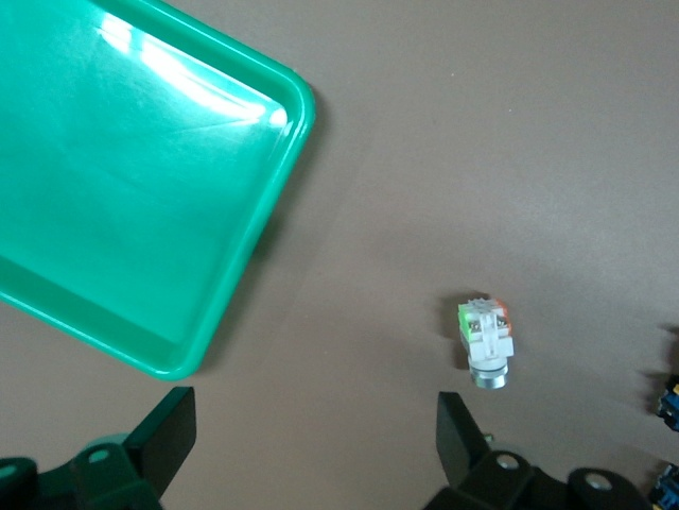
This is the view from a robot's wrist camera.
Depth reading at the spot at pixel (408, 192), in cm?
Answer:
30.4 centimeters
What's the camera depth reading for the spot at pixel (155, 426), in cm?
Answer:
12.0 centimeters
Between the spot at pixel (77, 414) and the spot at pixel (193, 155), how far is it, in cm?
Answer:
25.7 centimeters
Checking: how far is the spot at pixel (77, 414) from my camera right now, in cm?
Answer:
36.5 centimeters
What distance separates the spot at pixel (540, 83) from the camera, in cm?
Answer:
28.2 centimeters
The spot at pixel (625, 52) is how far from the camera, in cm?
Answer:
27.5 centimeters
Where along the depth axis is the spot at pixel (193, 155), counting from the camera, in cm?
Answer:
30.8 centimeters
distance the spot at pixel (155, 426) and the spot at pixel (278, 286)
[cm]
Answer:
20.9 centimeters
